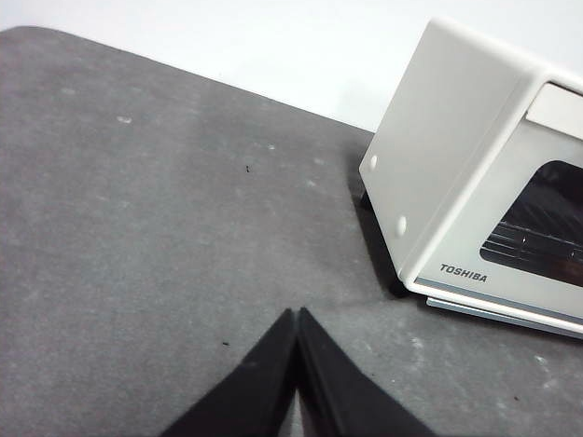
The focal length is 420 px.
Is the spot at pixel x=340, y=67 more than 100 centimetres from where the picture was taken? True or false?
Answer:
false
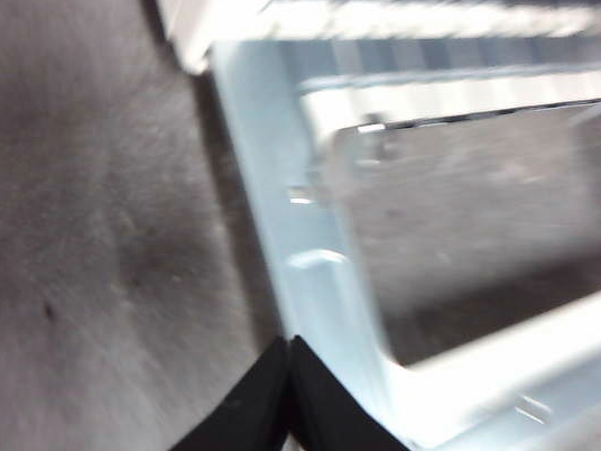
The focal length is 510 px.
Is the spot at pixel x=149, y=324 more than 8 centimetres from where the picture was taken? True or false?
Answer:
true
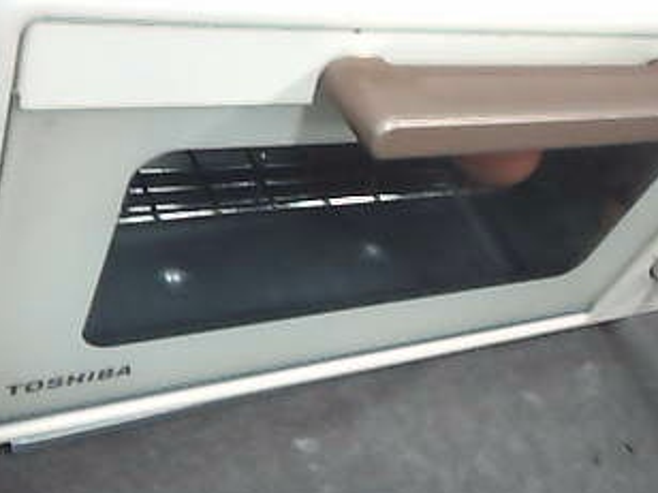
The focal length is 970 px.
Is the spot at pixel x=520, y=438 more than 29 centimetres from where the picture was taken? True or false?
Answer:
true
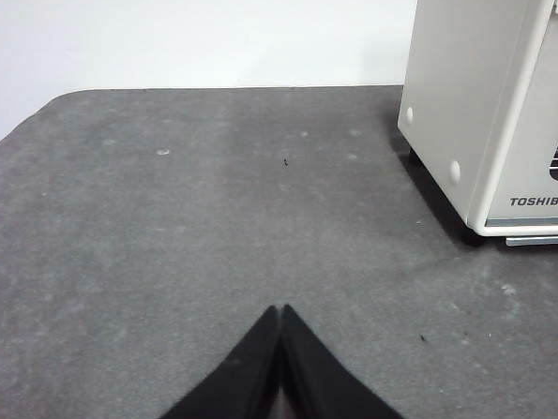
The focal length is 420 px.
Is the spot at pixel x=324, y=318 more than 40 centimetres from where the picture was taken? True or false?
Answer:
false
